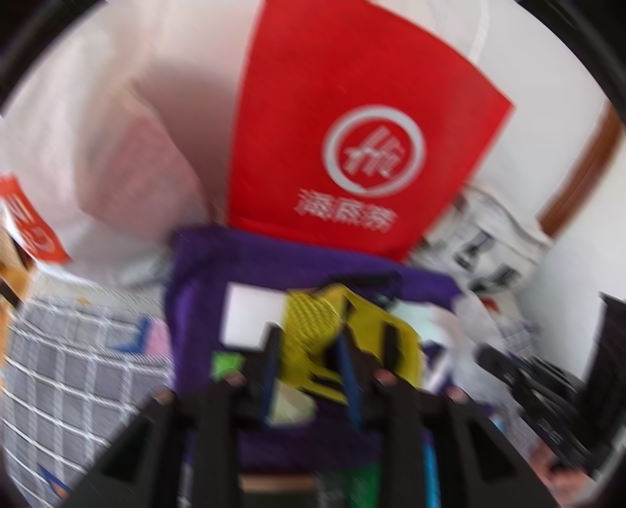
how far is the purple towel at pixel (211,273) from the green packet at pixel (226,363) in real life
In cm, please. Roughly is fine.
8 centimetres

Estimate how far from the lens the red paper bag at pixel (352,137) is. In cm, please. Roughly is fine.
17 centimetres

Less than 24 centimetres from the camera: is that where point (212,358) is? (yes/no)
yes

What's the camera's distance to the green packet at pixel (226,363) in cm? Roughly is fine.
16 centimetres

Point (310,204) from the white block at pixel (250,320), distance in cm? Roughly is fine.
12 centimetres

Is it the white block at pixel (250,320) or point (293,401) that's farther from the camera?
the white block at pixel (250,320)

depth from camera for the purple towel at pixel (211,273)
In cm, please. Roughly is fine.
20 centimetres

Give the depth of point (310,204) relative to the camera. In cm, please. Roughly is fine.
22 centimetres

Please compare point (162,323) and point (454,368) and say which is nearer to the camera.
point (162,323)

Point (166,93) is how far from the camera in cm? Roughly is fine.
20 centimetres

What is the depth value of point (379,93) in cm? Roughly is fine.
14 centimetres

